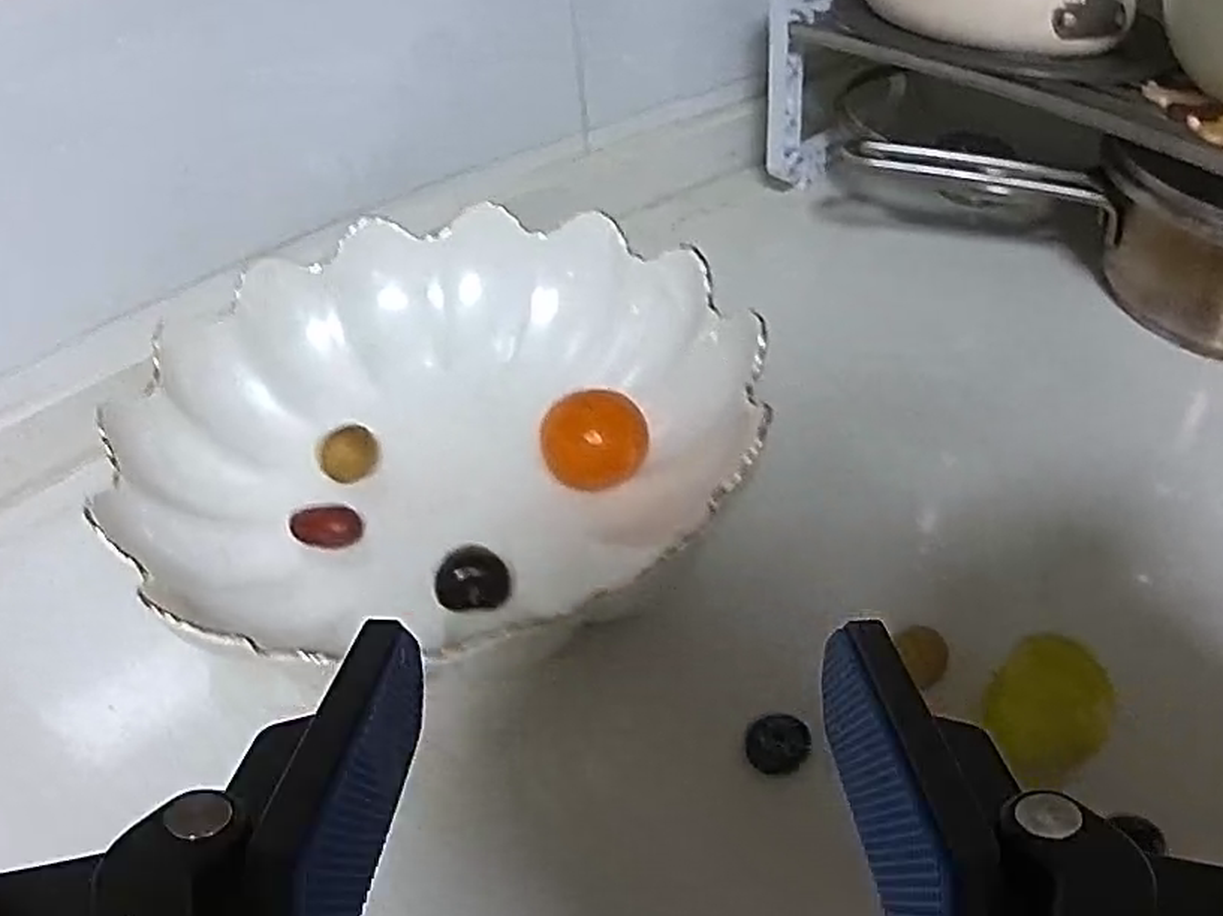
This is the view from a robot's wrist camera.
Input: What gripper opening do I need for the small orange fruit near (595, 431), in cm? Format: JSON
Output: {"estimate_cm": 4.5}
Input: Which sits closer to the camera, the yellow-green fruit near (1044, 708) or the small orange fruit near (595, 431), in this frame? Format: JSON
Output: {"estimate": "yellow-green fruit"}
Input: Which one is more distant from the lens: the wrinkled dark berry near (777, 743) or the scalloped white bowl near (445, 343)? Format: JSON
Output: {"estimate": "scalloped white bowl"}
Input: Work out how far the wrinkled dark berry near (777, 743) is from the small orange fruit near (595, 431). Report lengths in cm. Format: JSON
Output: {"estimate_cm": 14.9}
